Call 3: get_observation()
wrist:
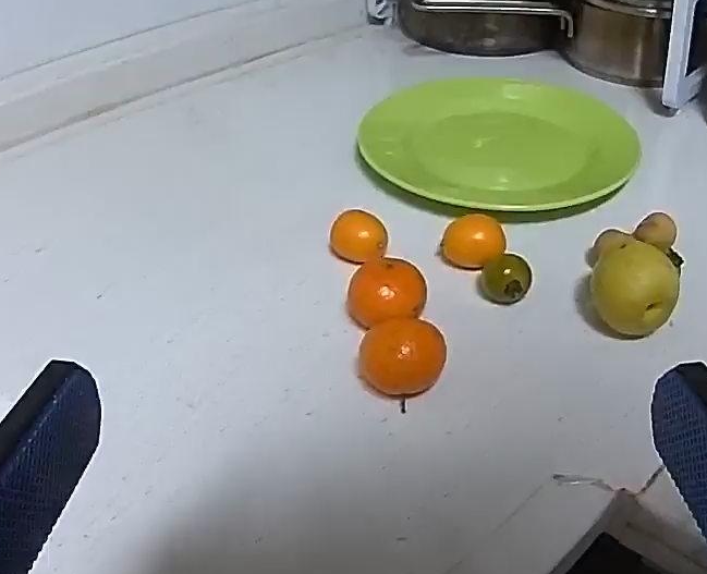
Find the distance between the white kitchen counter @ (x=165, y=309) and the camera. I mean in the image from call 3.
0.389 m
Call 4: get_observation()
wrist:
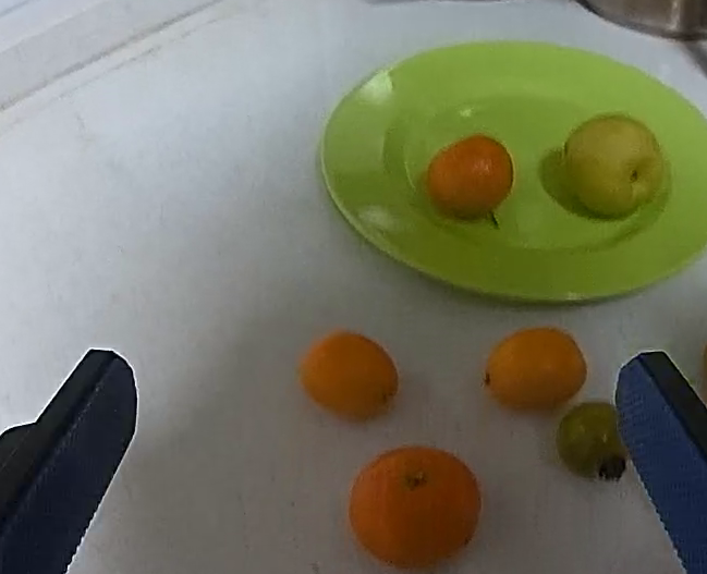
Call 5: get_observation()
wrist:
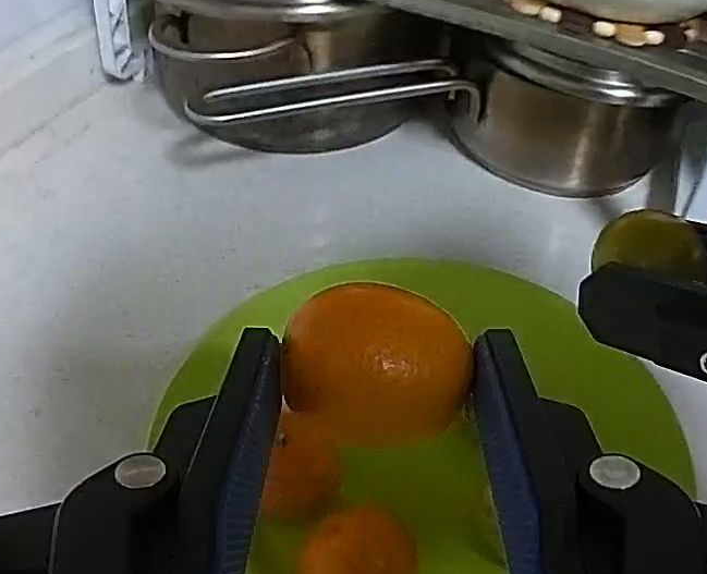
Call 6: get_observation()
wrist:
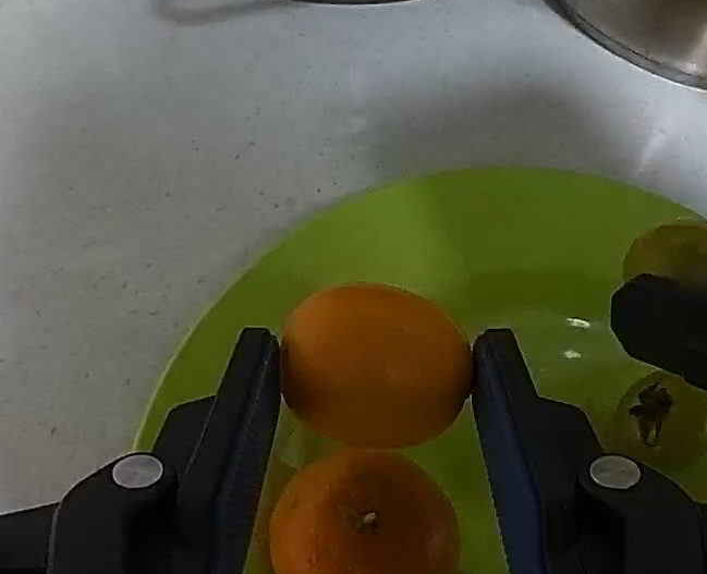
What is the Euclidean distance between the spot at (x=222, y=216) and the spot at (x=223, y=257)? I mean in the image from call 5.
0.033 m
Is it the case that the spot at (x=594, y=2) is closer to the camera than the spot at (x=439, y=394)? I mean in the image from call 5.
No
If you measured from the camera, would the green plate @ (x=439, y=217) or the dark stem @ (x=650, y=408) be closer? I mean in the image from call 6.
The dark stem
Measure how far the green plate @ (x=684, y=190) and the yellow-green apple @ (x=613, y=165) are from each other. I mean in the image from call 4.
0.057 m
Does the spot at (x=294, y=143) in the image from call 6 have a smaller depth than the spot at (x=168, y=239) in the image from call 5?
Yes
